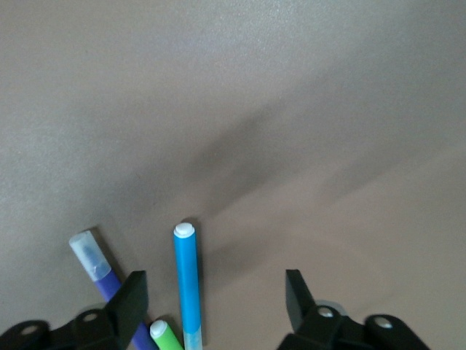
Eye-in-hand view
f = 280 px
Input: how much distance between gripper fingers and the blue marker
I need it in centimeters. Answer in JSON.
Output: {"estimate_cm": 6.1}
